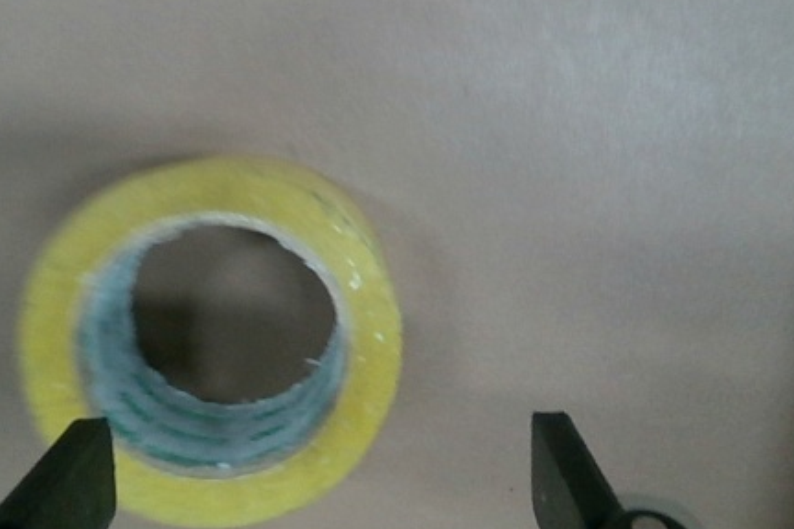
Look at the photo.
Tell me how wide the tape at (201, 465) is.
4.5 inches
